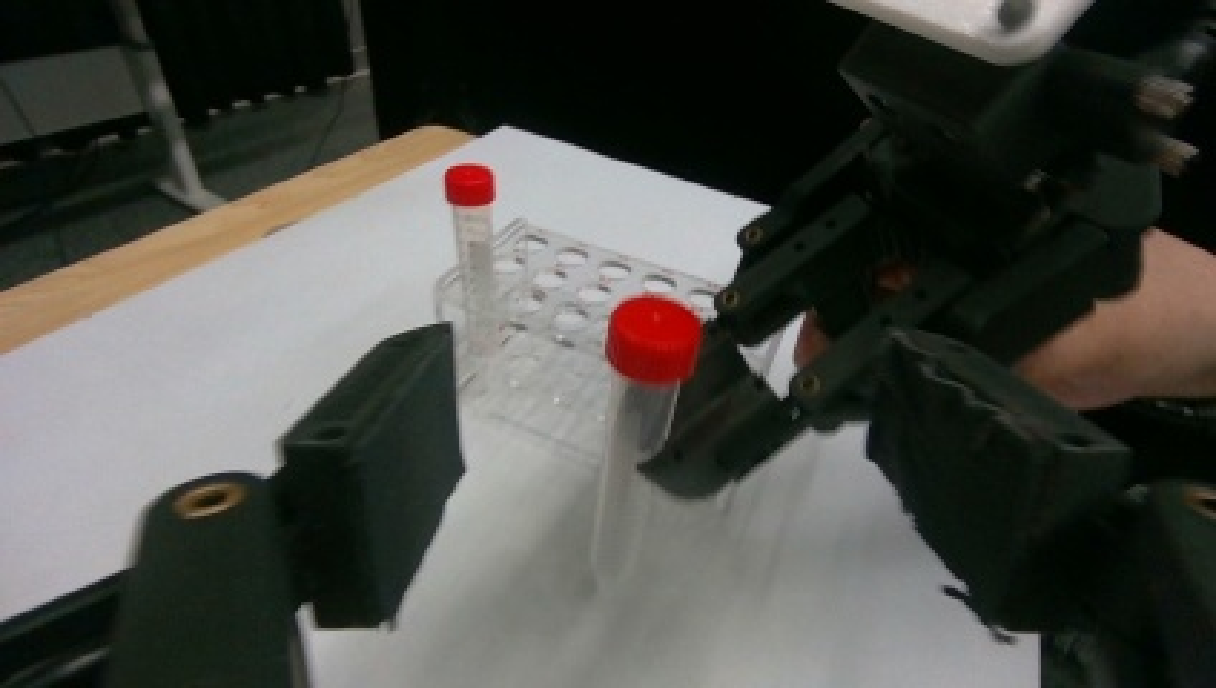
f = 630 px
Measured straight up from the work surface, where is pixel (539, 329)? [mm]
approx. 66 mm
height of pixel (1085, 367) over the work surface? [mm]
approx. 141 mm
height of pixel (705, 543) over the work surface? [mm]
approx. 0 mm
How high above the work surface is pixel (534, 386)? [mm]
approx. 31 mm
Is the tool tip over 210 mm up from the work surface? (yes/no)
no
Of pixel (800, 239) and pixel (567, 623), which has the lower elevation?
pixel (567, 623)
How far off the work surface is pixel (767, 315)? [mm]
approx. 137 mm
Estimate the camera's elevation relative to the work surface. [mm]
approx. 240 mm
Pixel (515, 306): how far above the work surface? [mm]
approx. 68 mm
